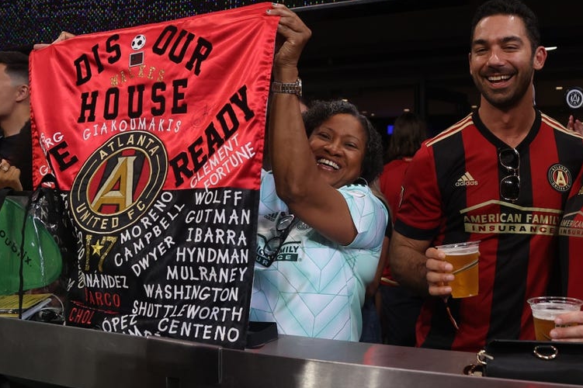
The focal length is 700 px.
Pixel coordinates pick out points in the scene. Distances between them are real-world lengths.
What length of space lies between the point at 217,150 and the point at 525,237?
94cm

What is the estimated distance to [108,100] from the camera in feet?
5.39

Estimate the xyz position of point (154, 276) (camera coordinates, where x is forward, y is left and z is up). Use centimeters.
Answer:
(148, 29, -17)

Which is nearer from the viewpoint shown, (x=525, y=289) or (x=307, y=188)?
(x=307, y=188)

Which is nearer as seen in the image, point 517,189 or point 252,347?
point 252,347

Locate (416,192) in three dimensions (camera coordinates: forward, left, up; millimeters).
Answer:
(2080, -375, 3)

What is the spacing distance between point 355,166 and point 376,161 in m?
0.14

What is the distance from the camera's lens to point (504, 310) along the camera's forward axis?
1924 millimetres

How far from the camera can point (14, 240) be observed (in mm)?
1729

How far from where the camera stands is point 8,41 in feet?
16.8

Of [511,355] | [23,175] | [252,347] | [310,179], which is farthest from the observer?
[23,175]

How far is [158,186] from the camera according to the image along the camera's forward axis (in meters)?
1.50

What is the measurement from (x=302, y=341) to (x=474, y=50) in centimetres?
115

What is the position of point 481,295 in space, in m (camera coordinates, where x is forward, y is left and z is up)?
(1.96, -0.54, -0.29)

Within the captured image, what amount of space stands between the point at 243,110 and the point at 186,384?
0.55 m

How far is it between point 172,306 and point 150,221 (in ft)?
0.61

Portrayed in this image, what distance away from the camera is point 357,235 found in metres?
1.73

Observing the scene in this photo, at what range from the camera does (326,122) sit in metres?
2.04

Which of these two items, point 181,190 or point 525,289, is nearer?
point 181,190

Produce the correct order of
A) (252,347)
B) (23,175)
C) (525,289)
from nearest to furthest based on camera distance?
(252,347) → (525,289) → (23,175)

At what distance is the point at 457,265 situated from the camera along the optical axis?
167cm

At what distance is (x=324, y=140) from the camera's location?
6.63 feet

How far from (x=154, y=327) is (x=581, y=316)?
830mm
